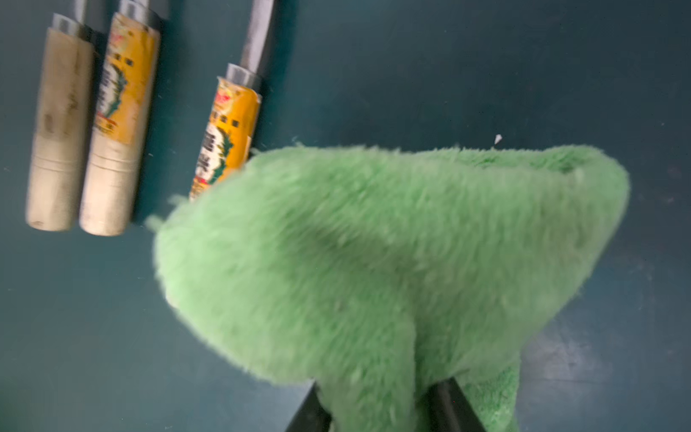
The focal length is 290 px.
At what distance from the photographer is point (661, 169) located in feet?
0.343

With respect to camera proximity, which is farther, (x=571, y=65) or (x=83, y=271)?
(x=83, y=271)

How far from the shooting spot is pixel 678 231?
0.104 metres

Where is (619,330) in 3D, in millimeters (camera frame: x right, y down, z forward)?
(124, 48, 116)

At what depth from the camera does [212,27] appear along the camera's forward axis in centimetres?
18.2

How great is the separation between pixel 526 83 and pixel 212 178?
16.4 cm

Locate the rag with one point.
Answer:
(381, 256)

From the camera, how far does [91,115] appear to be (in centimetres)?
22.4

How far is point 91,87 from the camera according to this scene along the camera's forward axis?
0.715ft

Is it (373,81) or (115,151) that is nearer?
(373,81)

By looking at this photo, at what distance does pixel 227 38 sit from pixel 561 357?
9.55 inches

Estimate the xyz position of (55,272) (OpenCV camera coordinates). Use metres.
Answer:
(-0.246, 0.045, 0.271)

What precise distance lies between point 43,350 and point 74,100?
22.7 cm

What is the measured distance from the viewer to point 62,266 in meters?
0.266

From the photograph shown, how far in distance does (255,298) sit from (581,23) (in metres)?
0.158

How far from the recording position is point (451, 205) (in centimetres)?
6.3

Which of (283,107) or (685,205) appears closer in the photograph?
(685,205)

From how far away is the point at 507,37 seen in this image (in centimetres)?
12.3
